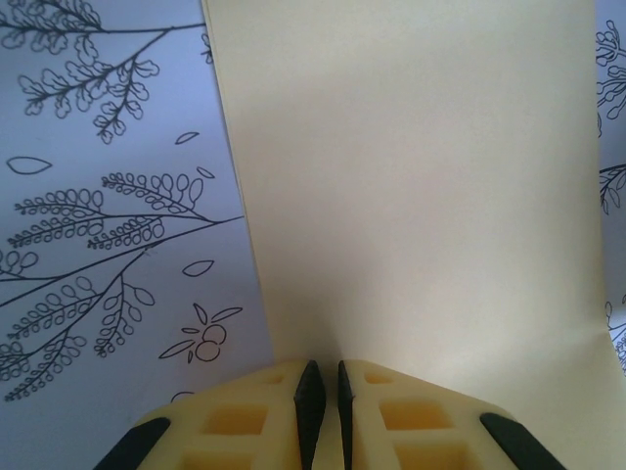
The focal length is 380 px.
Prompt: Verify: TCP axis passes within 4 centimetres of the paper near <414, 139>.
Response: nope

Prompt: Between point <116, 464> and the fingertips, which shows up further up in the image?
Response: the fingertips

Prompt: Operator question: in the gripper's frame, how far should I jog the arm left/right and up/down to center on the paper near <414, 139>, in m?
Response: right: 0.022 metres, up: 0.053 metres

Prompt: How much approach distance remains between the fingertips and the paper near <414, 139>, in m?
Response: about 0.023 metres

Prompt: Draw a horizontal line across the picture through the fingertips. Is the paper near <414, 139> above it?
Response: yep

